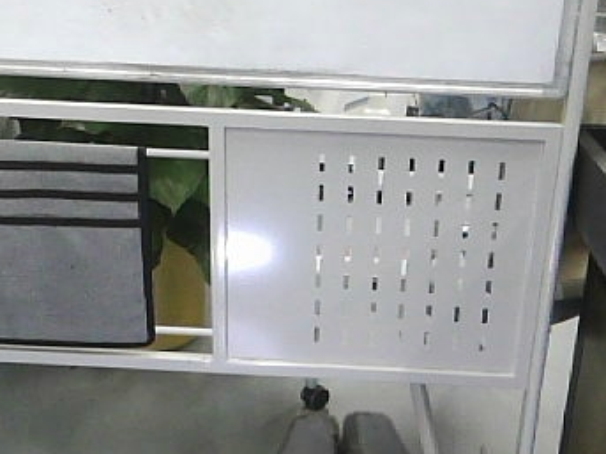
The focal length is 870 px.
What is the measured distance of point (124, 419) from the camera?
184.6cm

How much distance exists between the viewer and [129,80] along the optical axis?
1119 millimetres

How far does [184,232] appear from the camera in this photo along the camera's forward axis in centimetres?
180.9

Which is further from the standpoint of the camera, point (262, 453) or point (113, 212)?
point (262, 453)

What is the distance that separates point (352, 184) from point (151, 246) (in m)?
0.289

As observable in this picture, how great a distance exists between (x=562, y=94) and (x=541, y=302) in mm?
278

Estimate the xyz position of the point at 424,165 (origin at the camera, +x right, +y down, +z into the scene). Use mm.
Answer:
(157, -80, 1130)

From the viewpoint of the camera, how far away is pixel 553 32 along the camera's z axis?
1.058 m

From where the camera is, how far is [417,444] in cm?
173.9

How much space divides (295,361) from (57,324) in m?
0.339

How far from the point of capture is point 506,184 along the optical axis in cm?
113.0

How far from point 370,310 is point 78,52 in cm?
50.9

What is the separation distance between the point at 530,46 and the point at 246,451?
1.026 m

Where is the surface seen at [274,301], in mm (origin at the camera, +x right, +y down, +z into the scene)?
(-40, 105, 1220)

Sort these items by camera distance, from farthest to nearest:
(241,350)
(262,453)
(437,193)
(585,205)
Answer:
(262,453) → (241,350) → (437,193) → (585,205)

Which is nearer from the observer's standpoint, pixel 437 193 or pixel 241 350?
pixel 437 193

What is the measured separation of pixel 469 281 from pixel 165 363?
445mm

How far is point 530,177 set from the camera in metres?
1.125

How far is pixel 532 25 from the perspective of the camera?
1.058 meters

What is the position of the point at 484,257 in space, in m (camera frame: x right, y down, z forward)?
(0.245, 0.041, 1.169)

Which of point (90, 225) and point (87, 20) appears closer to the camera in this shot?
point (87, 20)

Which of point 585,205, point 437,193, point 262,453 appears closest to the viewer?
point 585,205

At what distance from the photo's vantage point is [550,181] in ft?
3.632
